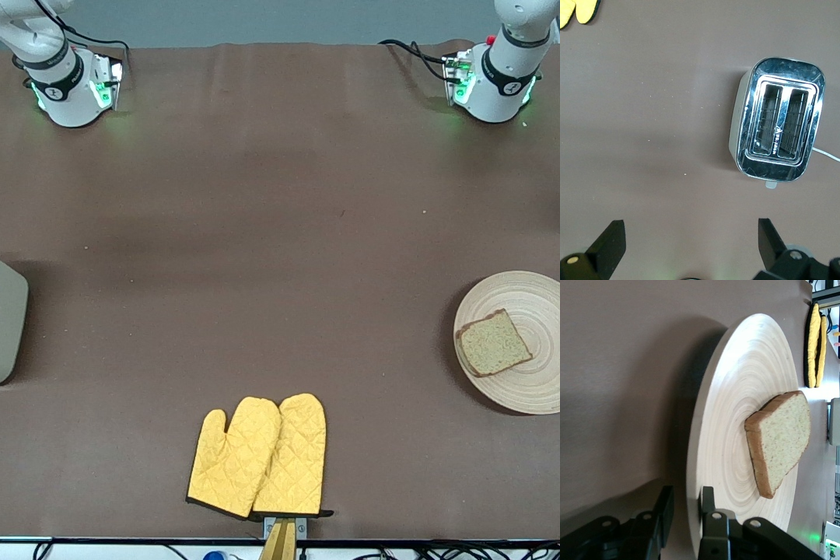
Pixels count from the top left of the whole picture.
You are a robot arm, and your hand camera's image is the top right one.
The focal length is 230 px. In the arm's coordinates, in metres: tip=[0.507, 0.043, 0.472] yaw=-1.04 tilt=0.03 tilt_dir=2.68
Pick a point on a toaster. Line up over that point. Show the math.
Toaster: pixel (778, 125)
Going straight down, the gripper lands at: (705, 139)
Error right in the image ≈ 0.151 m
Error up in the image ≈ 0.049 m
Image right, in the arm's axes = (cos(yaw), sin(yaw)) = (cos(-1.04), sin(-1.04)) = (0.506, -0.862)
Image up, in the arm's axes = (-sin(yaw), cos(yaw)) = (0.862, 0.506)
Move = error right × image right + error up × image up = 0.151 × (0.506, -0.862) + 0.049 × (0.862, 0.506) = (0.119, -0.105) m
Goal = tip + move = (0.507, 0.043) + (0.119, -0.105) = (0.626, -0.062) m
Length of the move = √(0.119² + (-0.105)²) = 0.159 m
Lined up already (within 0.02 m)? 0.159 ≥ 0.02, so no
